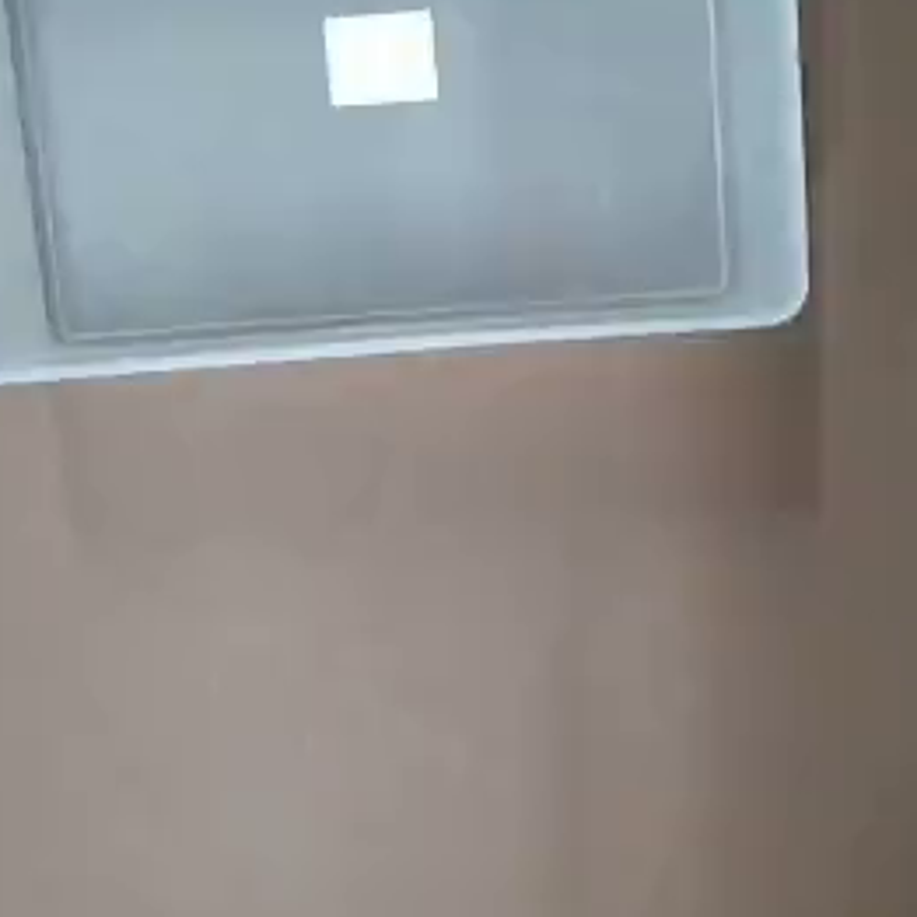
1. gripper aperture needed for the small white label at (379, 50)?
4.6 centimeters wide.
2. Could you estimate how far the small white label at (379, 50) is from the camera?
Somewhere near 57.1 centimeters.
